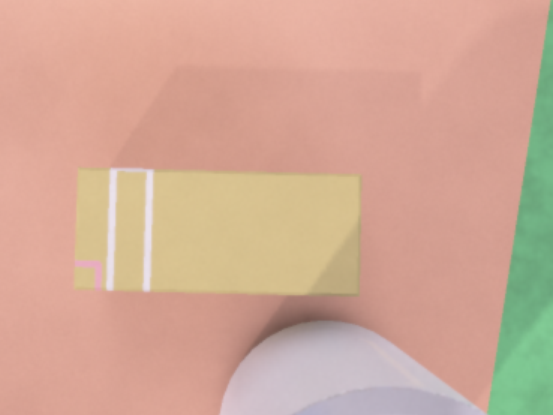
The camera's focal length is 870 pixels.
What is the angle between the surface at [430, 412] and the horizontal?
~43°
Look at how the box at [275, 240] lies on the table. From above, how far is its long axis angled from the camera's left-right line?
~1°
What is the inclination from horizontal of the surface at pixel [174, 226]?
~0°
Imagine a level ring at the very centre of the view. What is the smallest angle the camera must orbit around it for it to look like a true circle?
~3°
